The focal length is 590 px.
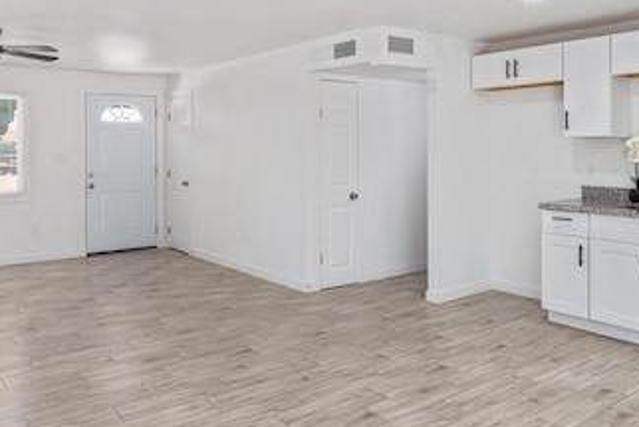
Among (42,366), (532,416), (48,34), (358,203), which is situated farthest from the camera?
(358,203)

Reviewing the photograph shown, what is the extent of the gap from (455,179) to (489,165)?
52 centimetres

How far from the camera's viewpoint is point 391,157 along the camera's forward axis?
6.45 m

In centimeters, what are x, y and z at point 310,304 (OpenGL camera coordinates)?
(-8, -80, -547)

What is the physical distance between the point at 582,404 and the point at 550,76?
270 cm

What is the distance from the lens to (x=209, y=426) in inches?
128

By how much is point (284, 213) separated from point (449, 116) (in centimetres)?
195

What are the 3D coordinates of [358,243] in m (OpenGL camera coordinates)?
(0.41, -0.29, -6.23)

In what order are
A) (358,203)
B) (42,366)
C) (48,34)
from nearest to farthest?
(42,366), (48,34), (358,203)

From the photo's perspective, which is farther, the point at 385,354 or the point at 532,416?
the point at 385,354

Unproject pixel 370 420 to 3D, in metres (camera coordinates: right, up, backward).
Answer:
(0.27, -1.08, -3.26)

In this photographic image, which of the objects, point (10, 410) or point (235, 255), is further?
point (235, 255)

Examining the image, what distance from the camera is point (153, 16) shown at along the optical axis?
14.7ft

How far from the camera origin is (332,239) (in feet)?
19.7

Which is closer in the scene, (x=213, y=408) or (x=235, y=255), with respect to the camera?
(x=213, y=408)

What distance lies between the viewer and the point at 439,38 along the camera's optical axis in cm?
525

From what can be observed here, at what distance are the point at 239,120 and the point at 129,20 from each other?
224 cm

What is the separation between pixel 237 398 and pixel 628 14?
396 cm

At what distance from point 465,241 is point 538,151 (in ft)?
3.55

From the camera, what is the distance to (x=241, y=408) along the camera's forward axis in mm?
3435

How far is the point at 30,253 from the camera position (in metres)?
7.65

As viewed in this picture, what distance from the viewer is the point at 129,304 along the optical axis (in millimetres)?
5613

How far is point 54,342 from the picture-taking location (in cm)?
458
